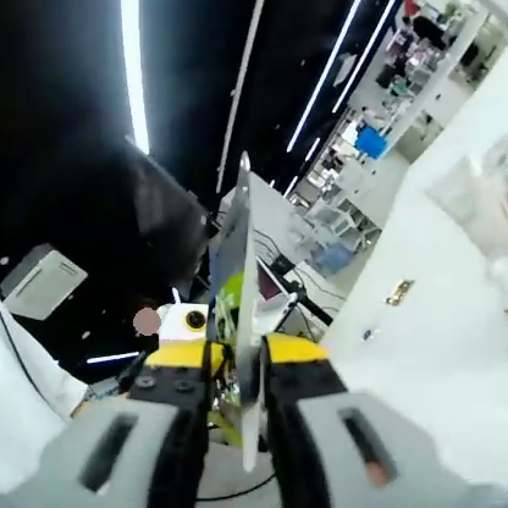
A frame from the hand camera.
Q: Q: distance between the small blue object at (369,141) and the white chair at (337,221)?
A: 1267 mm.
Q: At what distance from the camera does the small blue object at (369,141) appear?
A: 2580 mm.
